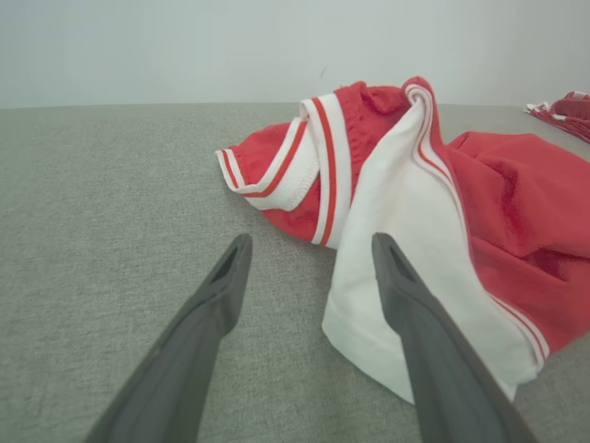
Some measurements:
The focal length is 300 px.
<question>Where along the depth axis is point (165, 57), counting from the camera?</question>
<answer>roughly 18.8in</answer>
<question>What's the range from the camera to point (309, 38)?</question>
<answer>roughly 20.0in</answer>
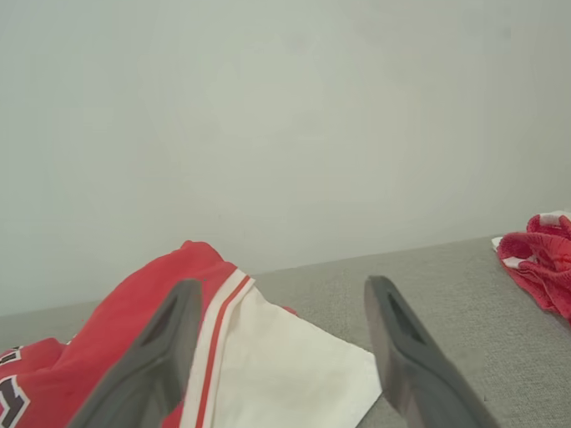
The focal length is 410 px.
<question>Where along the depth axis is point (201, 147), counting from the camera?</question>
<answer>roughly 23.3in</answer>
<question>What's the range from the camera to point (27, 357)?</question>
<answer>roughly 8.5in</answer>
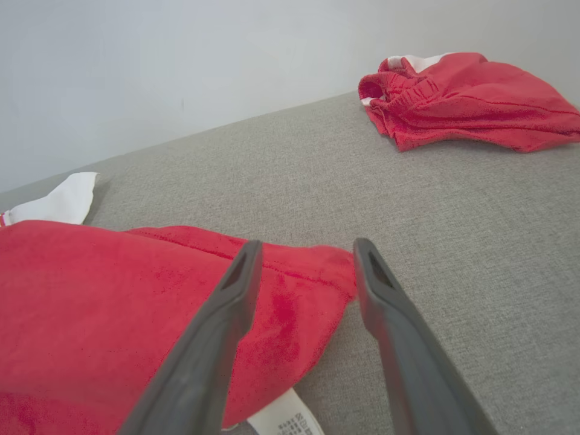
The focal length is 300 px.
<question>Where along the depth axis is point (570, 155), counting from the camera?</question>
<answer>roughly 8.3in</answer>
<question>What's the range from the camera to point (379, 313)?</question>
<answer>roughly 3.0in</answer>
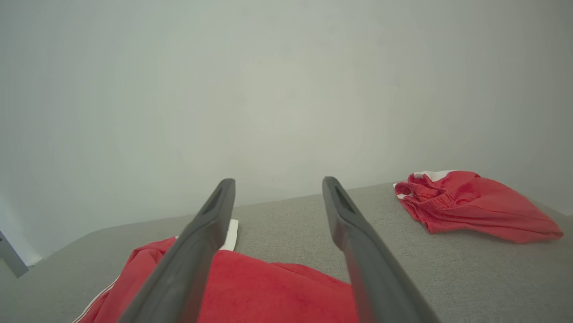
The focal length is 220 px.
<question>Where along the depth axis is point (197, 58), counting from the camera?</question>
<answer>roughly 23.3in</answer>
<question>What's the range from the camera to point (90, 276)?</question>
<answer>roughly 14.5in</answer>
